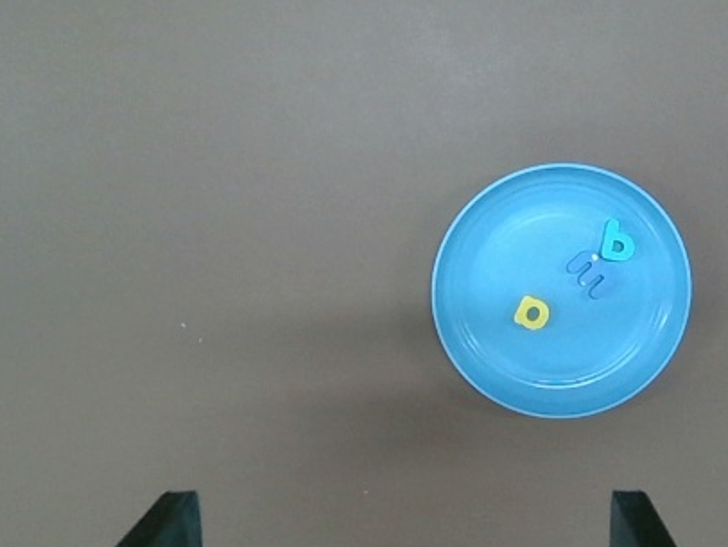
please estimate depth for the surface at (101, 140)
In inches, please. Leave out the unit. 22.4
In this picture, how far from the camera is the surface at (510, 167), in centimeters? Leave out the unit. 52.9
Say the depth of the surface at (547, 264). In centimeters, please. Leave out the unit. 52.8
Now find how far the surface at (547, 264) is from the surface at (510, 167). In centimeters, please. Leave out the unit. 8.1
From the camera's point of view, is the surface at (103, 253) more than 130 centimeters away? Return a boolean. false
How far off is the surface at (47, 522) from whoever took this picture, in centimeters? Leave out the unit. 62.2
